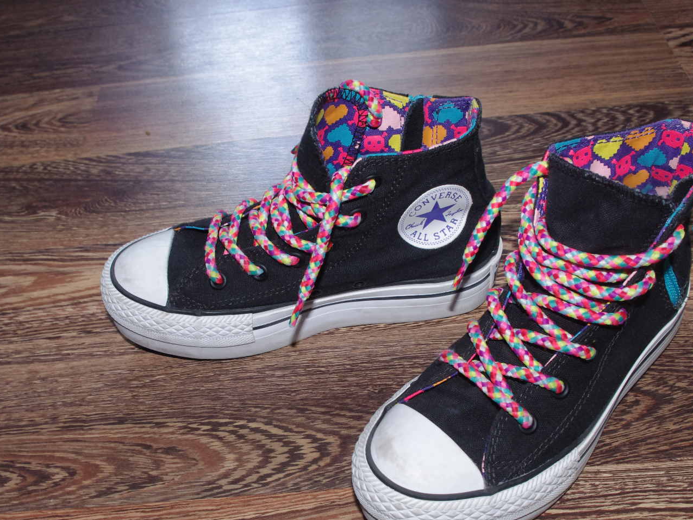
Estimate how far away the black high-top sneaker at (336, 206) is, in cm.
43.4
